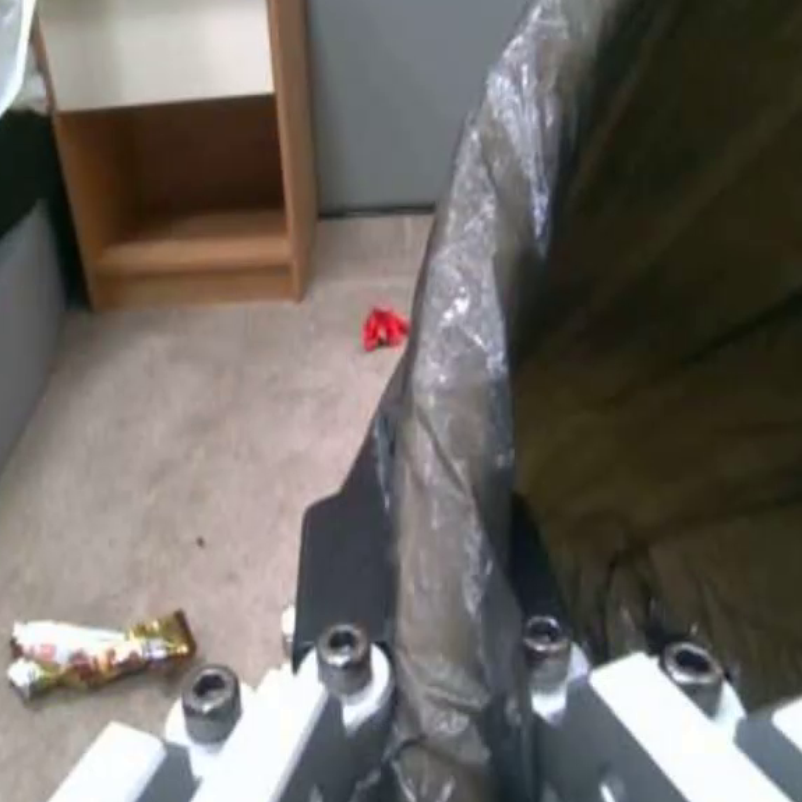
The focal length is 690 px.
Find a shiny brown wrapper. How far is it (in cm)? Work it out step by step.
Location: (96, 650)
Edge pixels: (11, 662), (194, 641)
Size in the image = √((194 − 11)² + (662 − 641)²) = 184 px
Actual size ≈ 18.3 cm
Depth = focal length × actual size ÷ size in the image = 690 × 18.3 ÷ 184 = 68.6 cm
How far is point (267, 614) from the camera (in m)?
0.77
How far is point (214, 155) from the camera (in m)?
1.51
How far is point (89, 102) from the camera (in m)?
1.15
